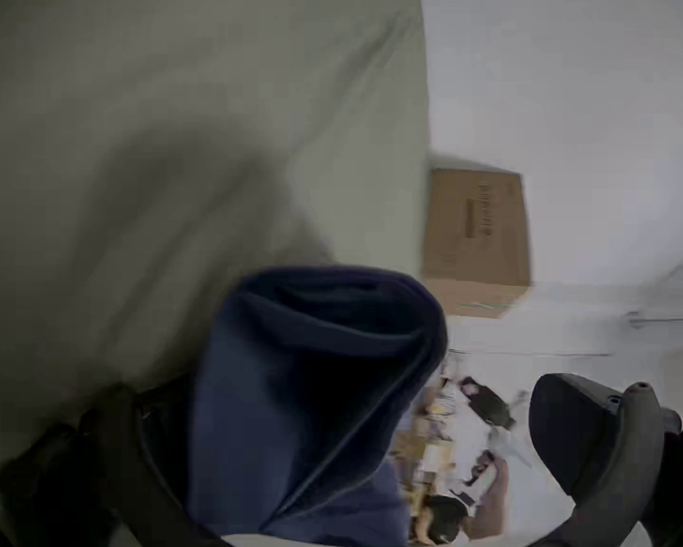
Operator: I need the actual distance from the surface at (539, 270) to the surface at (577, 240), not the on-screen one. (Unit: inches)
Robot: 22.3 in
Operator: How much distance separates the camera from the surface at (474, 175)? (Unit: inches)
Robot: 46.1 in
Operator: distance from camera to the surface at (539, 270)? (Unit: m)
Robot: 1.868 m
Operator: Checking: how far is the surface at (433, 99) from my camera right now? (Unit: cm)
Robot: 88.5 cm
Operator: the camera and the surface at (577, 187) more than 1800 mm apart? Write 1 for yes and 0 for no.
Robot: 0
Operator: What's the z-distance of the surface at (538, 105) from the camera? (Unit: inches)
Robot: 27.9 in
